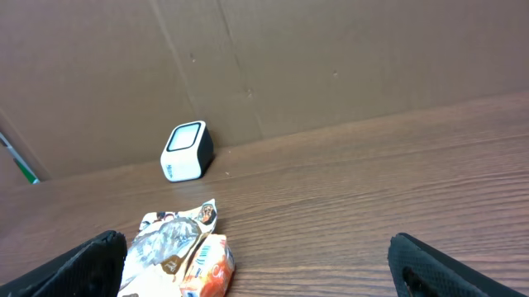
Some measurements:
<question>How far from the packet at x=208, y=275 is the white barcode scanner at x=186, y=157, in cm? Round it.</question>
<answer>32 cm</answer>
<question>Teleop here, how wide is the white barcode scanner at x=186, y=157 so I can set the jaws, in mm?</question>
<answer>117 mm</answer>
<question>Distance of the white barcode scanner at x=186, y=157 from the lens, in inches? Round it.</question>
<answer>22 in</answer>
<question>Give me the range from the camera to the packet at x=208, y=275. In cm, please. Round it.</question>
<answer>28 cm</answer>
